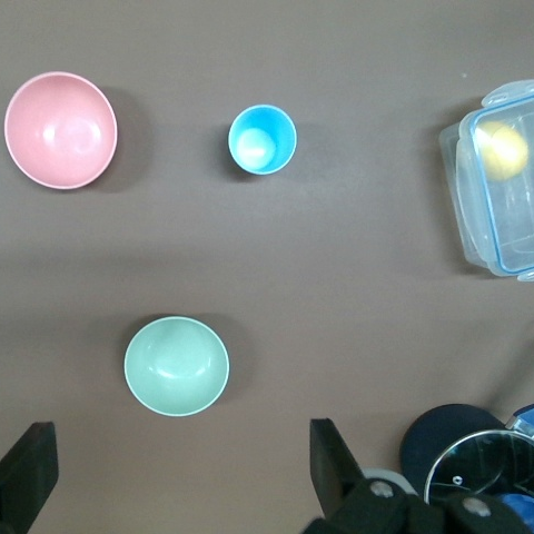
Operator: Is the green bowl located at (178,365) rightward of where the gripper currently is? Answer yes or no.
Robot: no
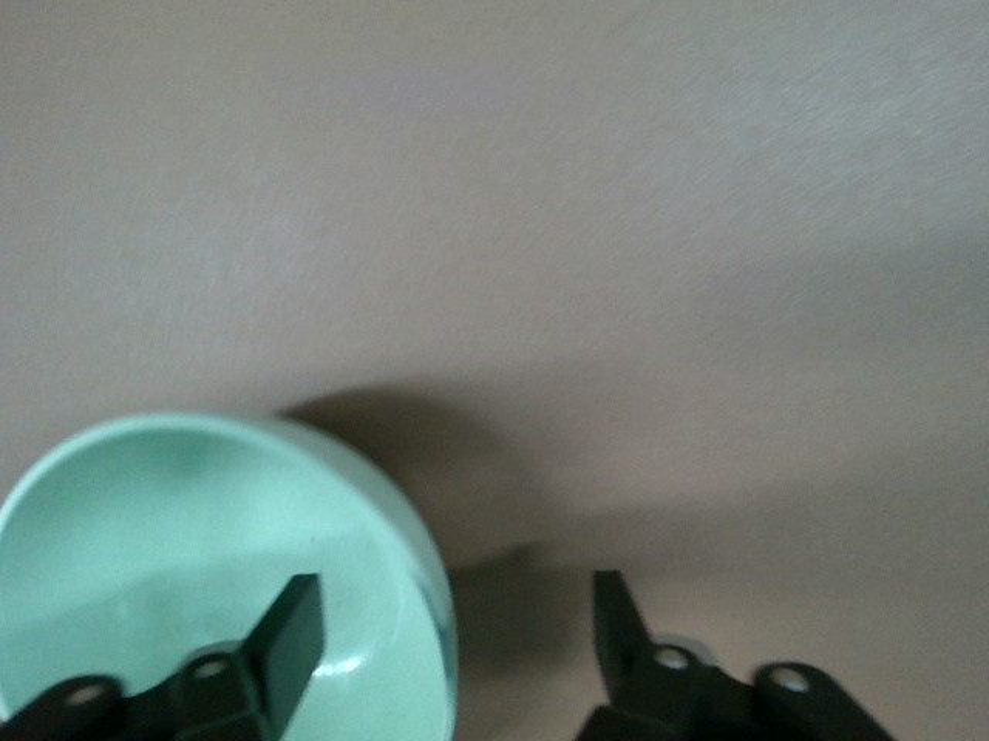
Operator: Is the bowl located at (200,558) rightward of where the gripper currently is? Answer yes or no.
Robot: no
